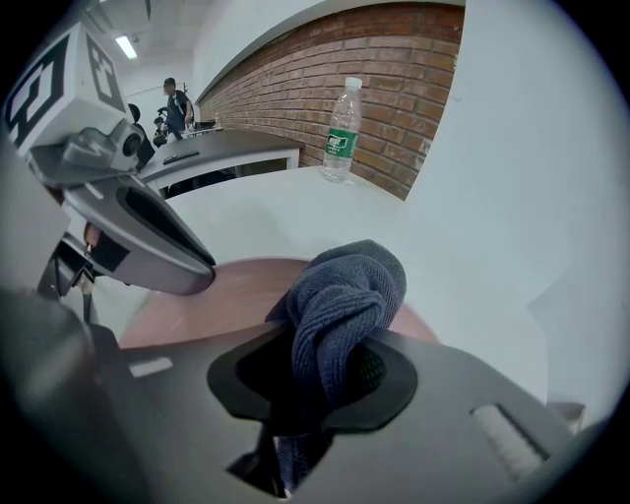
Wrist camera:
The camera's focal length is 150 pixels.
camera depth of point (353,181) (inches) ... 14.3
the bunched dark blue cloth at (345,294) vs point (255,125) nearer ... bunched dark blue cloth at (345,294)
point (393,277) distance to camera (inches) ... 3.9
point (281,328) depth from viewpoint (inches) ... 3.4
distance camera to point (204,156) (inches) ... 19.0
how much farther point (195,159) is than point (370,217) (inches) ... 7.7
point-to-point distance point (353,181)–the bunched dark blue cloth at (345,294) (inches) ... 14.1
